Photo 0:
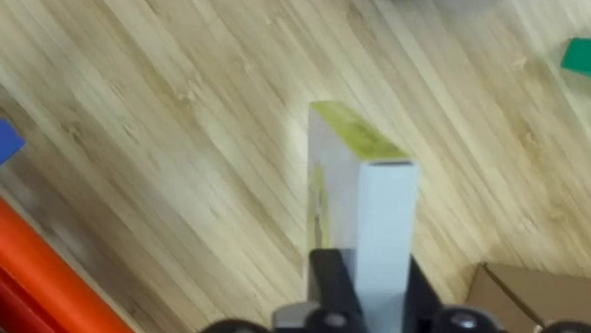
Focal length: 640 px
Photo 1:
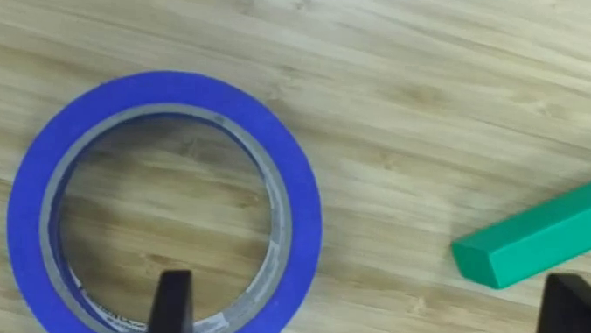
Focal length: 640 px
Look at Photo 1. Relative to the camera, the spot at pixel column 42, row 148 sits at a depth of 19.9 centimetres.
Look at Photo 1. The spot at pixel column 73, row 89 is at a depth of 21.9 centimetres.
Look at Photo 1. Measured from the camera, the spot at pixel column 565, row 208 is 23.7 centimetres away.
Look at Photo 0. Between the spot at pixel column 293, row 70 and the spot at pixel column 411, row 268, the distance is 17.7 centimetres.
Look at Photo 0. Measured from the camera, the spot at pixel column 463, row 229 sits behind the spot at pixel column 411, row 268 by 19.2 centimetres.
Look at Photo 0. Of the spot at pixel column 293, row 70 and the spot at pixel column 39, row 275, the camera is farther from the spot at pixel column 293, row 70.
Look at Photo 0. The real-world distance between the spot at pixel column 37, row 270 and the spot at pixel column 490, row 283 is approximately 22.0 centimetres.
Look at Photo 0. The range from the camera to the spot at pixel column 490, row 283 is 33.2 centimetres.
